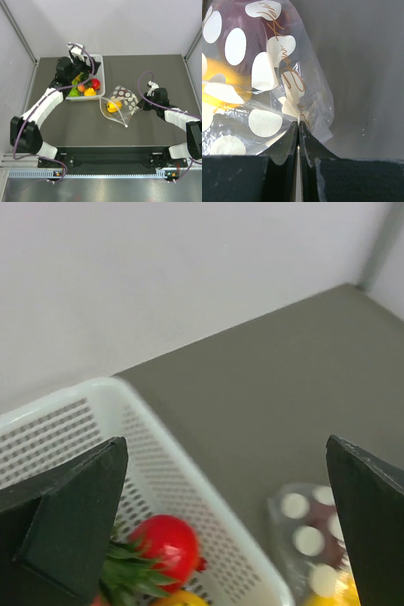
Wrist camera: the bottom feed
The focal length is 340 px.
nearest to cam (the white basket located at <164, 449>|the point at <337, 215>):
The white basket located at <164, 449>
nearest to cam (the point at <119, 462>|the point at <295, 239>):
The point at <119, 462>
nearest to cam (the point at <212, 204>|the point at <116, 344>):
The point at <212, 204>
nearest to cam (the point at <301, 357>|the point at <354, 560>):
The point at <354, 560>
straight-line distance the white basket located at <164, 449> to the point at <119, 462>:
25.5 centimeters
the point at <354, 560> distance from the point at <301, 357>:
53.6 centimeters
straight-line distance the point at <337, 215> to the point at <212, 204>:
27.3 centimeters
